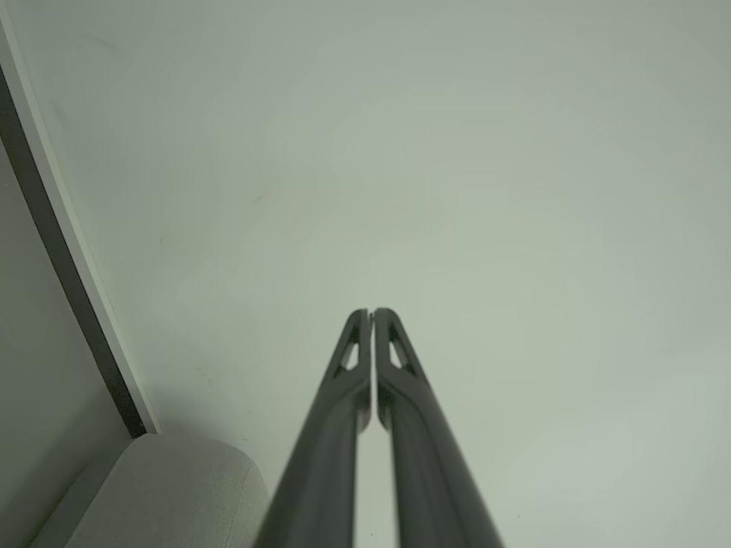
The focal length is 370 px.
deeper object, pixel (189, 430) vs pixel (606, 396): Pixel (189, 430).
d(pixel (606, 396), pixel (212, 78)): 84.6 cm.
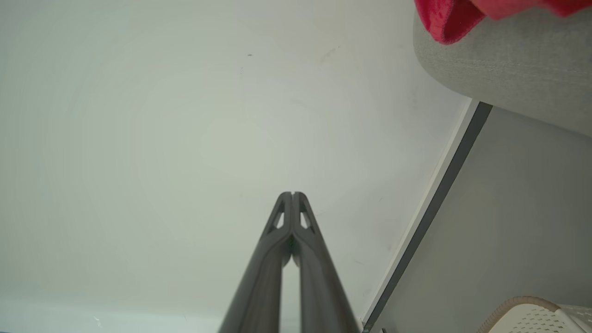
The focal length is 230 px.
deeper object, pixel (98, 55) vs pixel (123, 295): Pixel (123, 295).
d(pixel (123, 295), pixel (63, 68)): 81.8 cm.
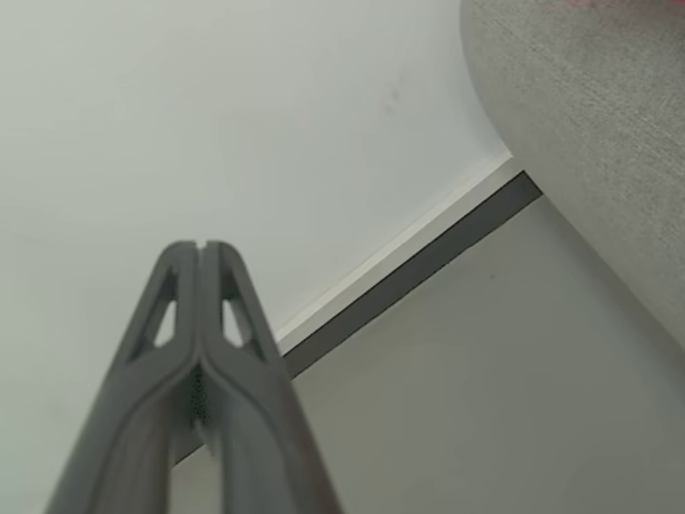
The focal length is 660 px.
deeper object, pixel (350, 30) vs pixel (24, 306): Pixel (24, 306).
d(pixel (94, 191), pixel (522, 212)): 42.4 cm.
